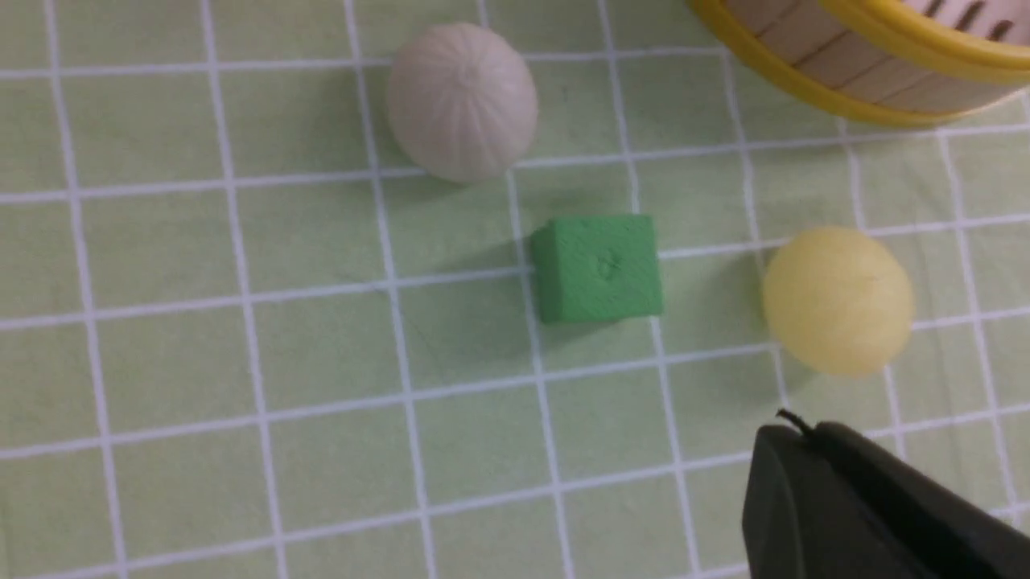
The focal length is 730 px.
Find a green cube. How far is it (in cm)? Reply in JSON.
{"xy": [595, 254], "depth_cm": 23.9}
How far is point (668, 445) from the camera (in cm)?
27.4
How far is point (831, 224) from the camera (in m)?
0.297
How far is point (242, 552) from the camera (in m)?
0.239
